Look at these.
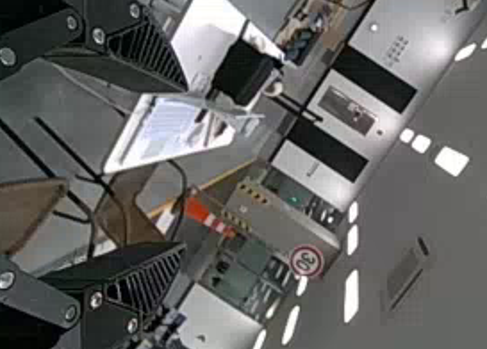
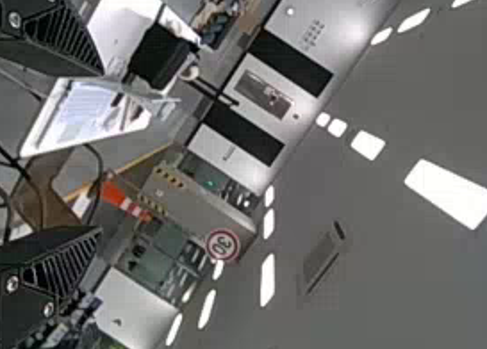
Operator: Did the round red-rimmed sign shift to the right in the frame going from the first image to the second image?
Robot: No
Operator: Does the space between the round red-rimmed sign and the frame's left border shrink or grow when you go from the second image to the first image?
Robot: Grow
